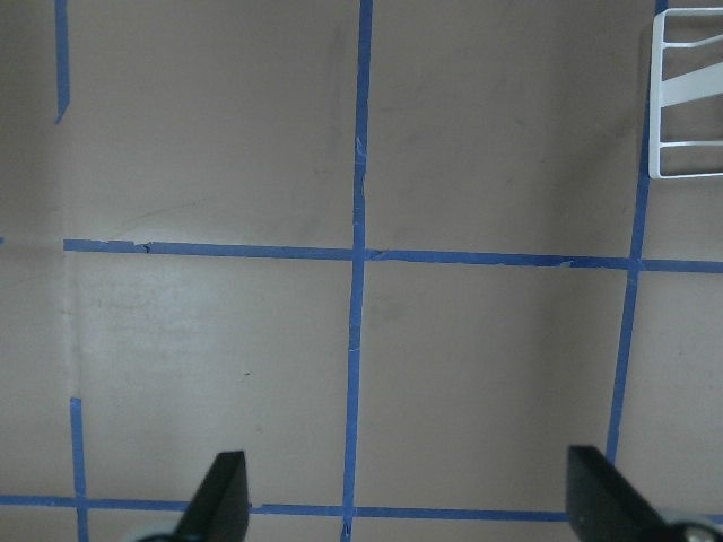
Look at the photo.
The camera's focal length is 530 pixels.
Input: Camera distance of the surface at (383,84), in cm? Answer in a sentence.
Output: Seen from the camera, the surface at (383,84) lies at a depth of 42.9 cm.
Input: Need depth of the surface at (591,256) from the camera. Measure in cm. Answer in a sentence.
Output: Measured from the camera, the surface at (591,256) is 45.3 cm away.
Input: distance from camera to the surface at (264,492), in cm? Answer in a sentence.
Output: The surface at (264,492) is at a depth of 48.4 cm.
